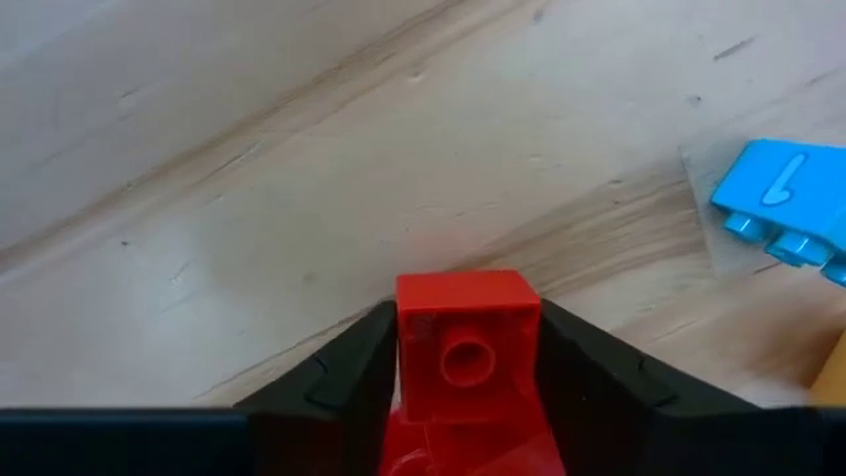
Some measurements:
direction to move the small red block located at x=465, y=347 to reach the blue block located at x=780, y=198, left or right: right
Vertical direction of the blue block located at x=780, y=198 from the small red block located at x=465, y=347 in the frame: up
